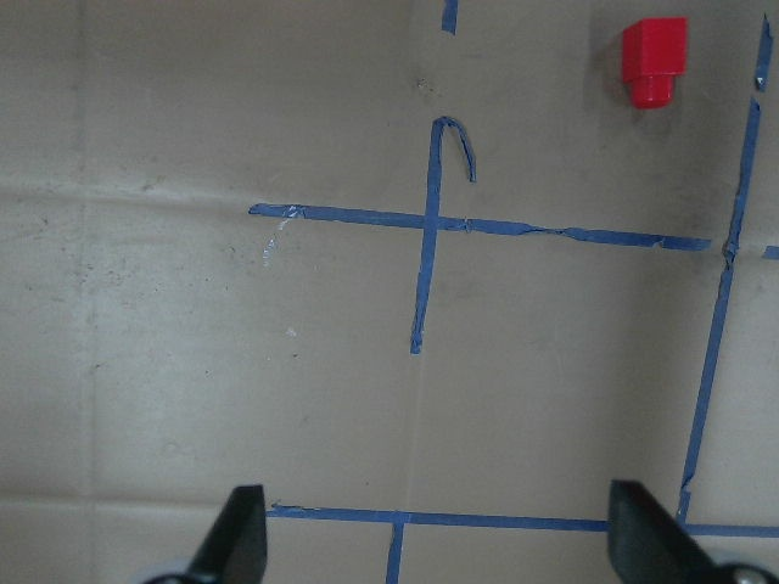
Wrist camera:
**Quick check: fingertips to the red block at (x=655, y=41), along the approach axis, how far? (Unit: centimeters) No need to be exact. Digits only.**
25

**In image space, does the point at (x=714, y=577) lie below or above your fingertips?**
below

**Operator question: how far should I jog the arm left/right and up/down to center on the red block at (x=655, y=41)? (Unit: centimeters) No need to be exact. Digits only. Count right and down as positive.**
17, -20

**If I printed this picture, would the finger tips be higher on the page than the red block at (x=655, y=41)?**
no

